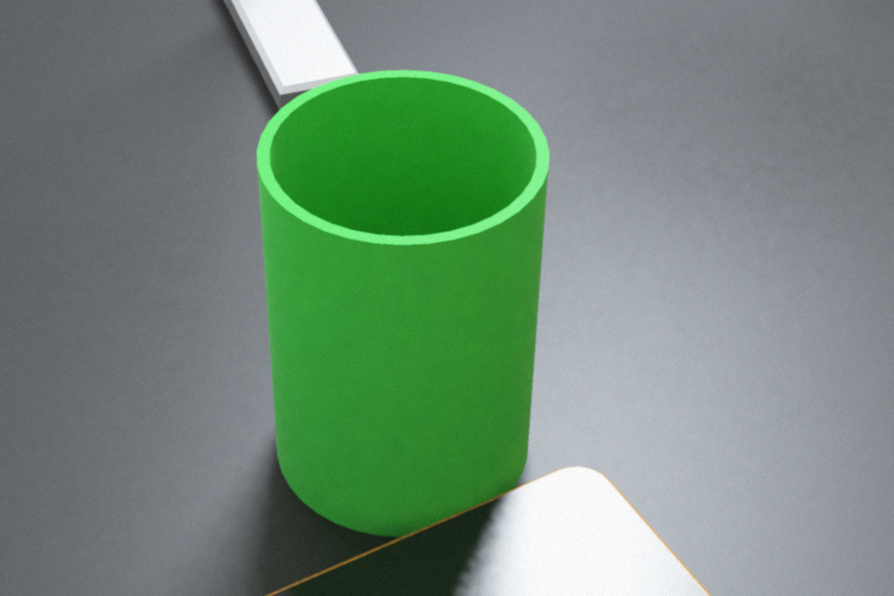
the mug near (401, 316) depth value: 15.9 inches
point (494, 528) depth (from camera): 17.6 inches
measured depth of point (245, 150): 23.1 inches
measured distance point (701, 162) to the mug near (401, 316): 8.4 inches
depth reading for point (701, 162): 23.0 inches
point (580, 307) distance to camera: 20.8 inches
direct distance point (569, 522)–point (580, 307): 3.8 inches
